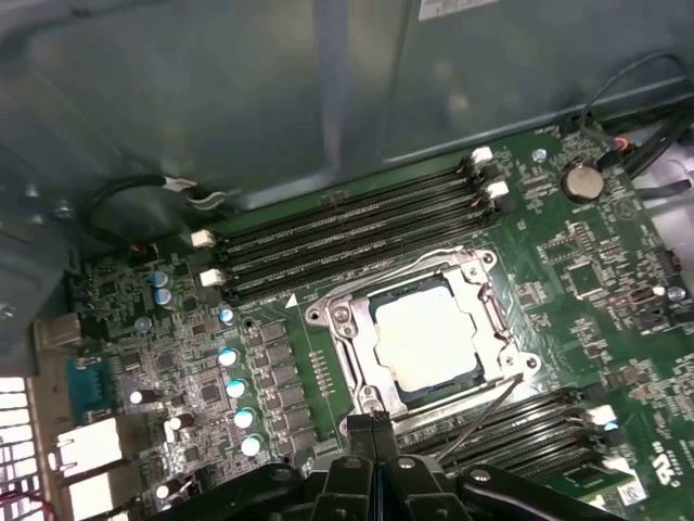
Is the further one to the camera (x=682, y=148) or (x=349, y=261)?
(x=682, y=148)

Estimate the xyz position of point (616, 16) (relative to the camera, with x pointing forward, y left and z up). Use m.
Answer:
(0.173, -0.110, 0.101)

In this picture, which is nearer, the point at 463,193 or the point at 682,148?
the point at 463,193

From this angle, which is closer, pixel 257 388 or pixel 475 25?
pixel 475 25

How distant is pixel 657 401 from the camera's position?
208mm

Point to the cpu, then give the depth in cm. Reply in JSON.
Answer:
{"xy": [428, 340], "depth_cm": 20.5}

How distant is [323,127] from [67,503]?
0.181 meters

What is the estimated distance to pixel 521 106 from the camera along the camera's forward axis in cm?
21.8

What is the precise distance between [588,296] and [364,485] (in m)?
0.176

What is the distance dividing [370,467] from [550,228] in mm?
175

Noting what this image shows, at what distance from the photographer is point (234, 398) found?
203mm

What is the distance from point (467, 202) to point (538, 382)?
0.096 meters

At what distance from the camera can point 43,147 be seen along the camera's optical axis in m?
0.138

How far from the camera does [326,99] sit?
0.541 feet

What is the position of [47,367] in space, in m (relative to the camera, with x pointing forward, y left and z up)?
(0.181, 0.126, -0.044)

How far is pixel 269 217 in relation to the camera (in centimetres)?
22.6

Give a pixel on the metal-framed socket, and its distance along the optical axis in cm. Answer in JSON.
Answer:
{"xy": [347, 327], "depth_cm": 21.0}

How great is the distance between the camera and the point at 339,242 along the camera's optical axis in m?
0.221

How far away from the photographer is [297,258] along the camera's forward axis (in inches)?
8.64
